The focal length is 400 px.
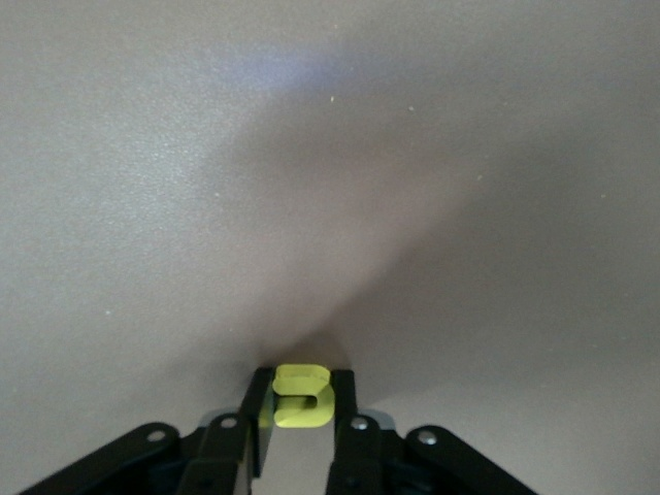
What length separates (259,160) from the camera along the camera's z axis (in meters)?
0.137

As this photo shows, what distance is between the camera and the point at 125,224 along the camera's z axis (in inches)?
5.57

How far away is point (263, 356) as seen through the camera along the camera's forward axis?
155 millimetres

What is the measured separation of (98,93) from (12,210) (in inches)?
2.08

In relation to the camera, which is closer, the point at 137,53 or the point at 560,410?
the point at 137,53

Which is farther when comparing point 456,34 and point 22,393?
point 22,393

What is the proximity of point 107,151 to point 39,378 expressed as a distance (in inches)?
3.74

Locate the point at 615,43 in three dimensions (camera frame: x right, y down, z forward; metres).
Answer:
(0.093, -0.067, 0.130)

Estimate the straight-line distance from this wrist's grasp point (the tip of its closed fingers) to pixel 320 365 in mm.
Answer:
17

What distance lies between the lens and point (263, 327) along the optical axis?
0.152 meters

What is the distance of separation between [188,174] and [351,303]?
0.244ft

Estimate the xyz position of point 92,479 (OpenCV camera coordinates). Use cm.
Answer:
(-5.7, 5.5, 9.4)

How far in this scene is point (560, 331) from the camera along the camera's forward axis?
0.155 metres

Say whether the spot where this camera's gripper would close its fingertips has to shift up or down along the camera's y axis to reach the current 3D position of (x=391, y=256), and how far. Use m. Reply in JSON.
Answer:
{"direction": "up", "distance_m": 0.057}

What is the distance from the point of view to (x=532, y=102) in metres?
0.134

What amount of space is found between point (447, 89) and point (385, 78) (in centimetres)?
2.1

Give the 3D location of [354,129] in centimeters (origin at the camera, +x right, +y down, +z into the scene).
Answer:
(0.7, -4.1, 13.5)

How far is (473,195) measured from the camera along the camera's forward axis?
14.1 centimetres

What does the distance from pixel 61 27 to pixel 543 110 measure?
0.526ft

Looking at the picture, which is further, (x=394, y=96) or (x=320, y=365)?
(x=320, y=365)

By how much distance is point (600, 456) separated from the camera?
169mm

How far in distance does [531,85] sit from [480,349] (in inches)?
3.84

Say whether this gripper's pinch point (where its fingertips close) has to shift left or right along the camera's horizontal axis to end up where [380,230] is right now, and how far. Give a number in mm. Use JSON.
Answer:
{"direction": "right", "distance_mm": 28}

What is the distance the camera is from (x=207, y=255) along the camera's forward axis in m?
0.145

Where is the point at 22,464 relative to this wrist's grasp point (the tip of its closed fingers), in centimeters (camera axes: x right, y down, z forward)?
(-11.8, 2.9, 0.0)
